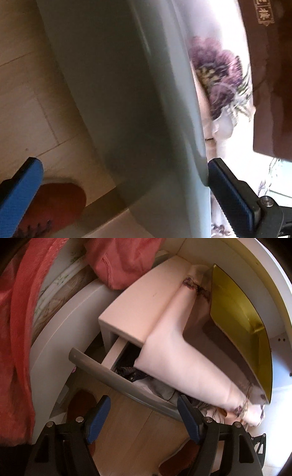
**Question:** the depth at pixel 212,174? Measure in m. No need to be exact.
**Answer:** 0.10 m

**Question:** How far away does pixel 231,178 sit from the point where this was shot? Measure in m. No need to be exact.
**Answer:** 0.08 m

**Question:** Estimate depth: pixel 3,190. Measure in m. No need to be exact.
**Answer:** 0.06 m

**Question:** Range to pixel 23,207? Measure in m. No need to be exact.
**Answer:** 0.07 m

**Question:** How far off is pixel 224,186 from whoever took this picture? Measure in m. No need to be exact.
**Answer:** 0.08 m

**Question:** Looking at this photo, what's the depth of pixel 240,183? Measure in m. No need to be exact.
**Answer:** 0.08 m

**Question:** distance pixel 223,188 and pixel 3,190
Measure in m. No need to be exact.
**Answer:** 0.10 m

